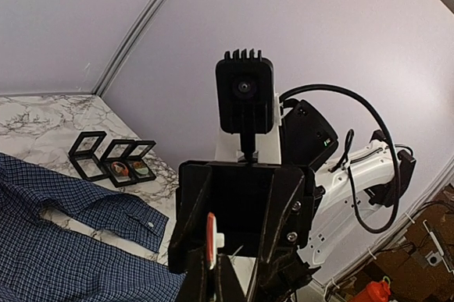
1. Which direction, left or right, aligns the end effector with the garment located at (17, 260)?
Left.
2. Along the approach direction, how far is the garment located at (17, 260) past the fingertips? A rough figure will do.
Around 10cm.
